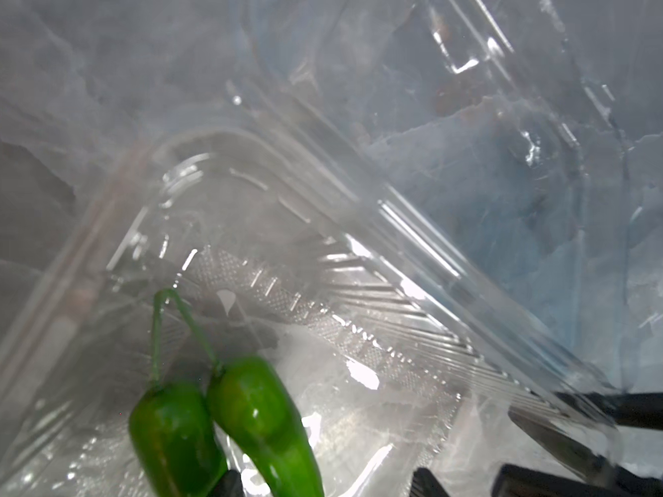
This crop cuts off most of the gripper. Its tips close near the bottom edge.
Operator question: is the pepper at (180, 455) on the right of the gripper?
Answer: Nope
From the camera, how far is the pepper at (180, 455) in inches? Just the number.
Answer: 3.9
